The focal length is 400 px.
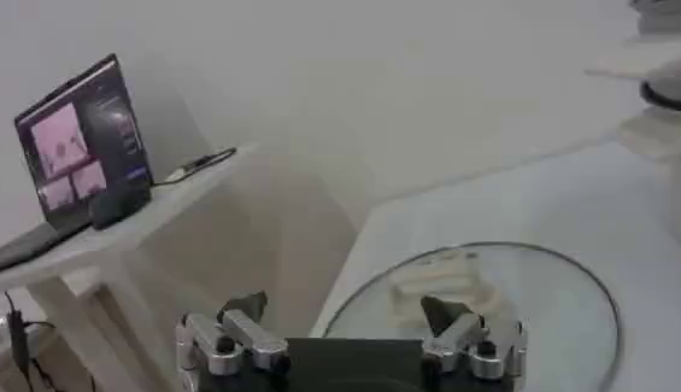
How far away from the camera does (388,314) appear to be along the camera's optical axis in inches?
17.69

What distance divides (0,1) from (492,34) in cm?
106.4

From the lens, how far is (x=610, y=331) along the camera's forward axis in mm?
323

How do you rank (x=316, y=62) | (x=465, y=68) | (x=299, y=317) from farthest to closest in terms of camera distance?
(x=299, y=317) > (x=316, y=62) > (x=465, y=68)

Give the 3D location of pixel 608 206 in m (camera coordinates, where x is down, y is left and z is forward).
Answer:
(0.013, -0.314, 0.476)

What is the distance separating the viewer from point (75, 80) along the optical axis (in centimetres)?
76.0

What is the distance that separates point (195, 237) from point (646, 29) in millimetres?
936

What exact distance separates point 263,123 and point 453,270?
0.56m

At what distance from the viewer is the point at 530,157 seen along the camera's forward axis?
0.68 metres

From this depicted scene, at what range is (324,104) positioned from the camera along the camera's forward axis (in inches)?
29.81

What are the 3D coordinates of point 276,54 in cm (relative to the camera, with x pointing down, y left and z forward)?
(-26.4, 12.0, 74.5)

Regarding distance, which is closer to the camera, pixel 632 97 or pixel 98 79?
pixel 632 97

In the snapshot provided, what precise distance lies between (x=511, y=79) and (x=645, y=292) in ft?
1.32

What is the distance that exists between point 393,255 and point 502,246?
152mm

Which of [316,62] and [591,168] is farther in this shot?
[316,62]

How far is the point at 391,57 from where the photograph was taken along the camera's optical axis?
0.69 metres

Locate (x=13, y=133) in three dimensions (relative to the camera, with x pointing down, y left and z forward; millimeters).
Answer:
(-172, 892, 1046)

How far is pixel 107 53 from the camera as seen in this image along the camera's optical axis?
2.801 feet

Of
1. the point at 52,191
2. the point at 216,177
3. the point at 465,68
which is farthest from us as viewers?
the point at 52,191

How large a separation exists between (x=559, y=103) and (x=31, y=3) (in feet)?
3.59

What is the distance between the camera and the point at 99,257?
0.41m

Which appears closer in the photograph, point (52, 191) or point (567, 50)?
point (567, 50)

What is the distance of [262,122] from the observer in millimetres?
812
